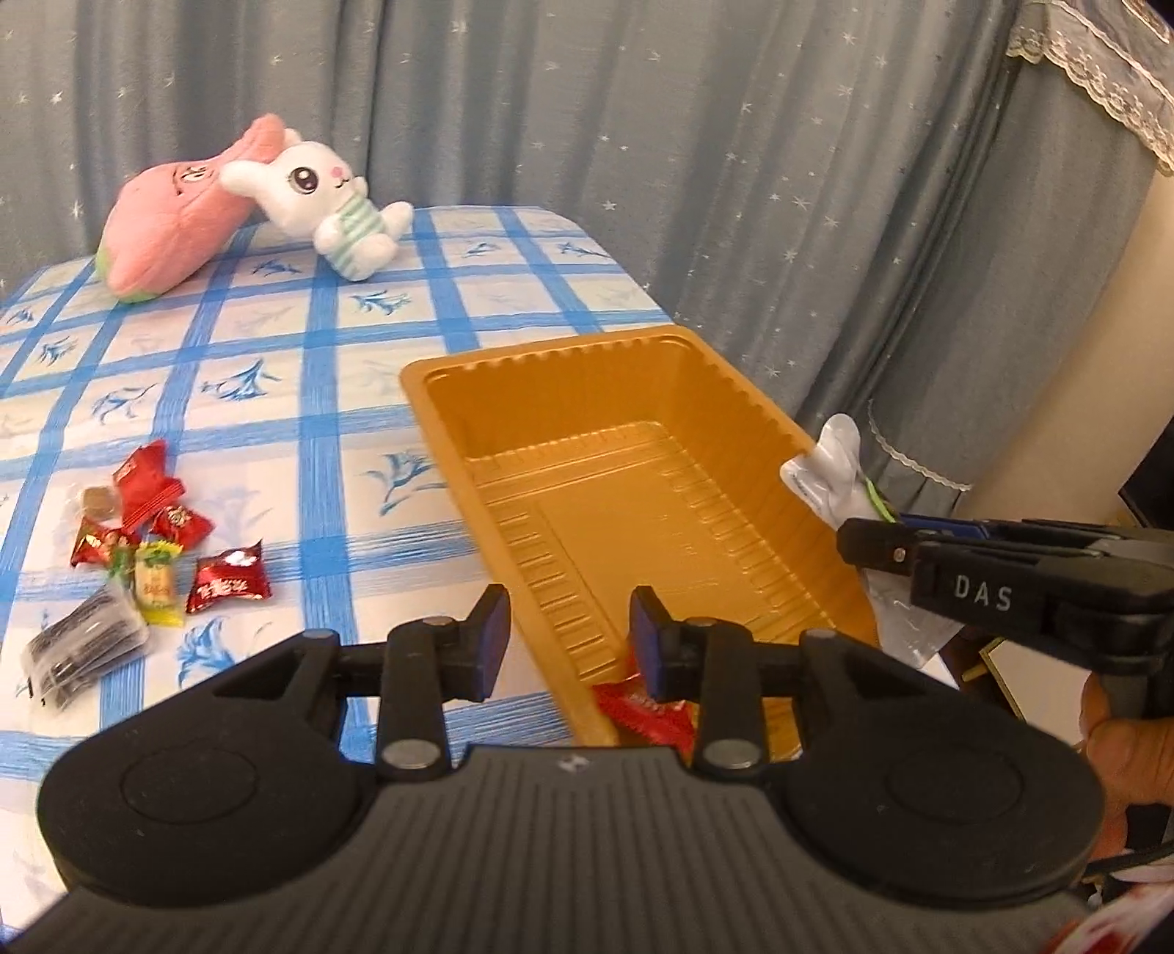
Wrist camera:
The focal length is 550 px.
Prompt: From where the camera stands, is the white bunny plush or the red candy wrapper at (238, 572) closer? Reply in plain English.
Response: Looks like the red candy wrapper.

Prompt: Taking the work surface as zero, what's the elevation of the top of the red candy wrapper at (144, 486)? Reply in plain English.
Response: It reaches 0.9 inches.

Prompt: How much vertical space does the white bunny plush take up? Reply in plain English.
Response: It stands 4.9 inches high.

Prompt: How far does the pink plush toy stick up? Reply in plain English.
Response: I'd say 5.7 inches.

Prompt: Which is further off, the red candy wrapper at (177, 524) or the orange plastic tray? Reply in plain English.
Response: Farther: the orange plastic tray

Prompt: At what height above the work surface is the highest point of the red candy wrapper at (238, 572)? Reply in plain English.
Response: Its top is 0.6 inches up.

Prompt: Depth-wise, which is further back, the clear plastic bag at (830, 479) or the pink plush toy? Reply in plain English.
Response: The pink plush toy is more distant.

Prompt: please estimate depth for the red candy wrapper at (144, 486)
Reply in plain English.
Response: 9.8 inches.

